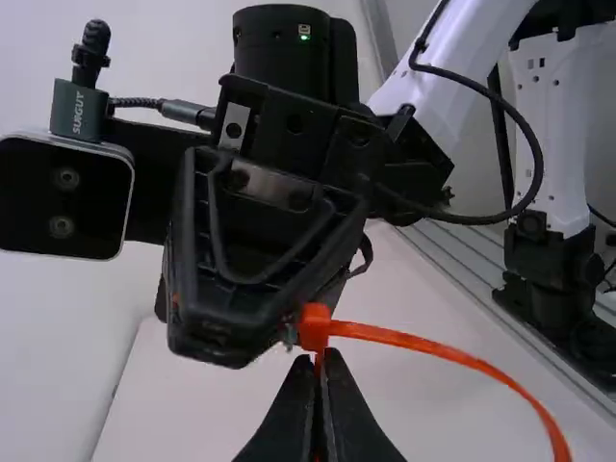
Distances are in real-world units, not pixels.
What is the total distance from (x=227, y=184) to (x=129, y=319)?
91.5 centimetres

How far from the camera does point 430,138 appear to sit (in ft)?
0.830

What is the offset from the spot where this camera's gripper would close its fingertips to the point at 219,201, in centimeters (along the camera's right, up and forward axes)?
(-3.0, 4.4, 1.9)

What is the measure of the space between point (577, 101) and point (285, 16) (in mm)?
296

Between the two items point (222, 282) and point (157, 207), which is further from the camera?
point (157, 207)

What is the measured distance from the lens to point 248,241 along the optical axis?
0.420 ft

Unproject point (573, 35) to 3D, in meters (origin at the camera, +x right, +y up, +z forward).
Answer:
(0.219, 0.170, 0.318)

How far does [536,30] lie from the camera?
1.108 ft

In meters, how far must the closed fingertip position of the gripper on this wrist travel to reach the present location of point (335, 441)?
0.039

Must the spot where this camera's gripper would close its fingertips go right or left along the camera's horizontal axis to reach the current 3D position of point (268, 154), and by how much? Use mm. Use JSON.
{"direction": "left", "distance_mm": 20}

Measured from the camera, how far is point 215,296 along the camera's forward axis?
0.253 ft

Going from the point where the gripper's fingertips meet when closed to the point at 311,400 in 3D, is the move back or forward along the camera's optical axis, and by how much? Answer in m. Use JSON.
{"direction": "back", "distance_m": 0.026}

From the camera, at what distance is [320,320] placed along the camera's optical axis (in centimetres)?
8.6

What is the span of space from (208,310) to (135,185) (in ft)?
0.342

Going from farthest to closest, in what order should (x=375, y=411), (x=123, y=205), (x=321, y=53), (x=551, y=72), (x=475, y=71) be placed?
(x=375, y=411) > (x=551, y=72) > (x=475, y=71) > (x=321, y=53) > (x=123, y=205)

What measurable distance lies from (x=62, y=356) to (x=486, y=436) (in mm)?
672

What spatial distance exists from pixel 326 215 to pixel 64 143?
9.5cm

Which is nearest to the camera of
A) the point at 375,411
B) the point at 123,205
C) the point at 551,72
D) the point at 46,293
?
the point at 123,205

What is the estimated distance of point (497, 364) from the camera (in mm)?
500

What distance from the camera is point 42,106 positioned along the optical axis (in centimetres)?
74.1

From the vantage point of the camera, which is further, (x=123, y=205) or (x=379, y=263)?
(x=379, y=263)

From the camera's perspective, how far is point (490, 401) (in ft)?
1.499

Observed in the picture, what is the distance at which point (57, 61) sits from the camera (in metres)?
0.720

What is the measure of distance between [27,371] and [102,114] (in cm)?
61.1

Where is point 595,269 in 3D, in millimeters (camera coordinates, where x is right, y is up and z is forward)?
(296, -37, 394)

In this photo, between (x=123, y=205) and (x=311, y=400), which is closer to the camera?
(x=311, y=400)

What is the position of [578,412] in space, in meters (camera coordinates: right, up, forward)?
(0.292, -0.198, 0.414)
